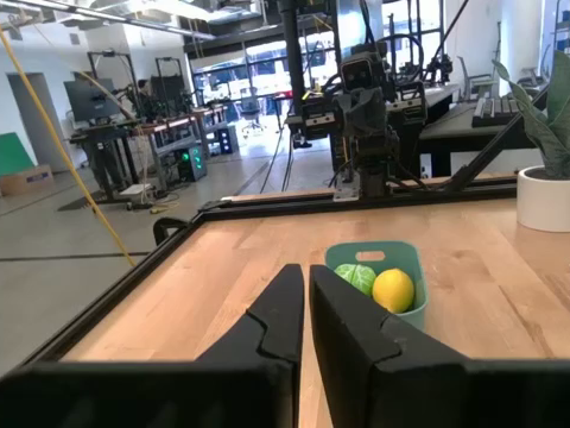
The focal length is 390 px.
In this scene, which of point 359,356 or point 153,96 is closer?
point 359,356

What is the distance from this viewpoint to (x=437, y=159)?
113.8 centimetres

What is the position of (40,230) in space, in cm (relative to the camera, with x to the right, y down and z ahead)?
(-281.0, 18.4, 430.2)

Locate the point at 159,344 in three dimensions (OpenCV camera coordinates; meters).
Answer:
(-0.144, 0.149, 0.433)

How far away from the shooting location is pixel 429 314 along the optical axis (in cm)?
41.8

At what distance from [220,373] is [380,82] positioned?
630 millimetres

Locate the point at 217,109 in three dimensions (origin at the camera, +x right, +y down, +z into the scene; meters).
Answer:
(-0.938, -1.448, 5.342)

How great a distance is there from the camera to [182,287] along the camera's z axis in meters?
0.56

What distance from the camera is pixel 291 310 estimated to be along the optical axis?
0.08 metres

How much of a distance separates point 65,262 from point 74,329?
325.9 cm

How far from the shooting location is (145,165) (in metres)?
4.80

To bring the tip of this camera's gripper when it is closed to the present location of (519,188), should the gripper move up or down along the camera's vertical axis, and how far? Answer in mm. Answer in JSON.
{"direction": "up", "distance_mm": 59}

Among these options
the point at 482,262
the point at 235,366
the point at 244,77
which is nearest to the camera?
the point at 235,366

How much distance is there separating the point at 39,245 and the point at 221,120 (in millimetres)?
2791

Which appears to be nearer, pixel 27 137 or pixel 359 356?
pixel 359 356

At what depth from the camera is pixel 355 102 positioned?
578 millimetres

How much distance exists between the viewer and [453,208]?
69.9cm

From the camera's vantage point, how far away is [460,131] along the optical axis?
3.395 ft

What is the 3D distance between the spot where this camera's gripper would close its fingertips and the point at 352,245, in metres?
0.37

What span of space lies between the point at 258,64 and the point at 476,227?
5.09 meters

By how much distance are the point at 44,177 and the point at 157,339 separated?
677.2cm

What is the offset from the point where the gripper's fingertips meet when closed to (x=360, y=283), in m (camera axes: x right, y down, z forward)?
(0.077, 0.057, 0.321)

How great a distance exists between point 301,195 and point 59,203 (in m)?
5.39

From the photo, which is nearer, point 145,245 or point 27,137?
point 145,245

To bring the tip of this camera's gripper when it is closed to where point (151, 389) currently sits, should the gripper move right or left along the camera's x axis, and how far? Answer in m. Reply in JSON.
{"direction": "left", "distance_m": 0.019}

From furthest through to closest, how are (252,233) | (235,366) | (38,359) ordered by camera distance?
(252,233)
(38,359)
(235,366)

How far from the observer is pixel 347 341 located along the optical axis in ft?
0.23
